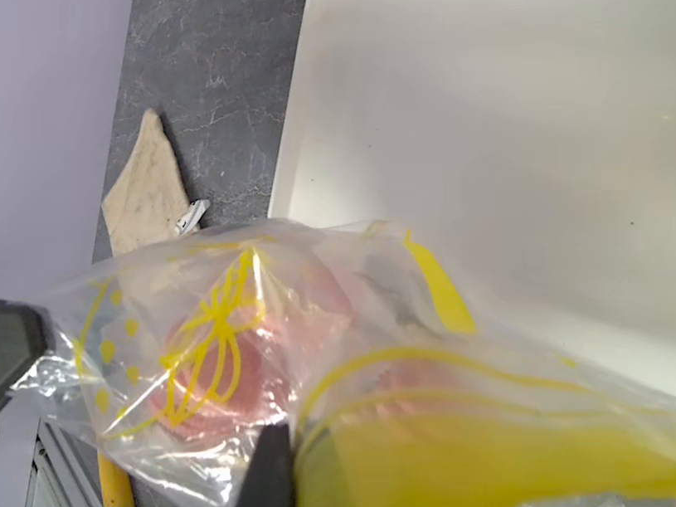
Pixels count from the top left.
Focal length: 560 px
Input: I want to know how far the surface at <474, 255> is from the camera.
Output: roughly 27.0 centimeters
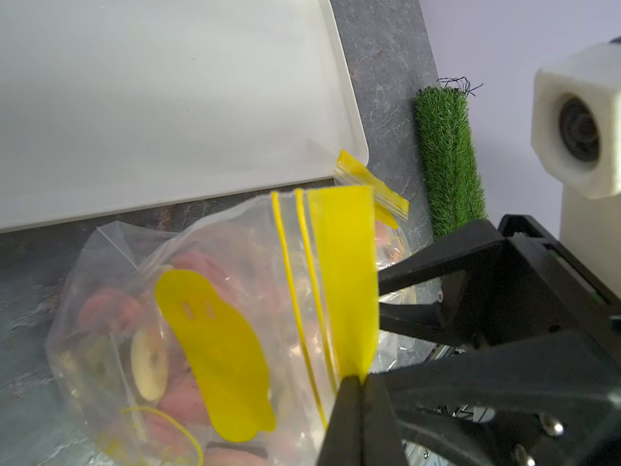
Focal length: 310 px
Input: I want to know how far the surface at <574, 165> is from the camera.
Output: roughly 7.6 centimeters
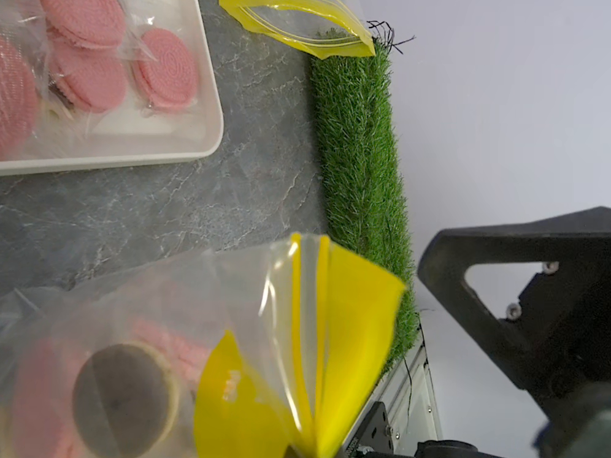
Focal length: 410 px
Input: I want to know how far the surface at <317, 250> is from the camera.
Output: roughly 9.2 centimeters
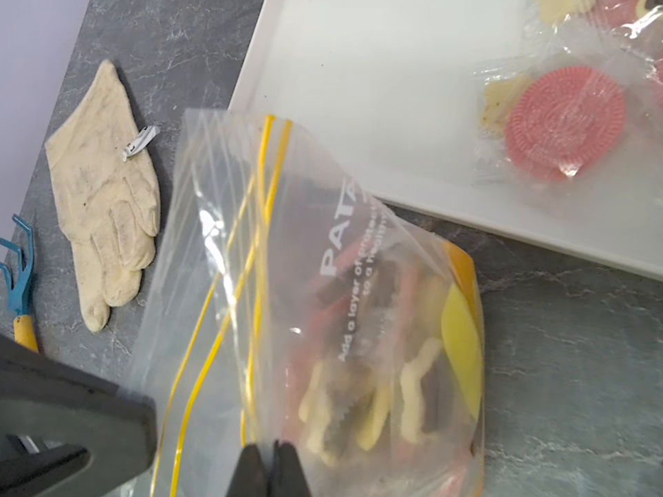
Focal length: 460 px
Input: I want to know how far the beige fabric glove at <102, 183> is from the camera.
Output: roughly 41.6 centimeters
